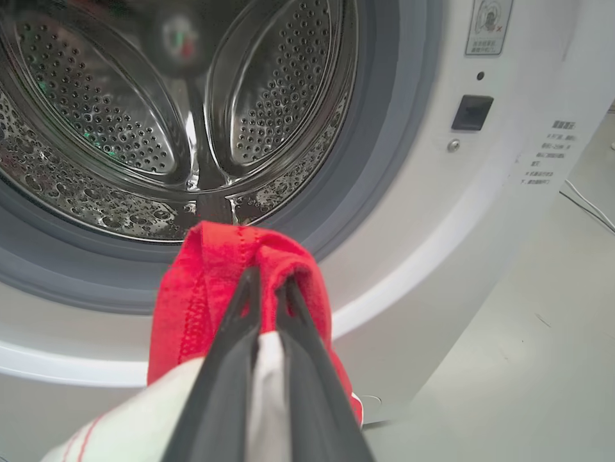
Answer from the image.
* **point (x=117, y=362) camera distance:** 25.6 centimetres
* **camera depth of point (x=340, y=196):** 23.2 centimetres
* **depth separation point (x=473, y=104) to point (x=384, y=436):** 30.9 centimetres
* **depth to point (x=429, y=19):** 17.2 centimetres
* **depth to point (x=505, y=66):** 20.0 centimetres
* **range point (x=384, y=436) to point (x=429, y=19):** 57.6 centimetres
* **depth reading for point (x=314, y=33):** 46.6 centimetres
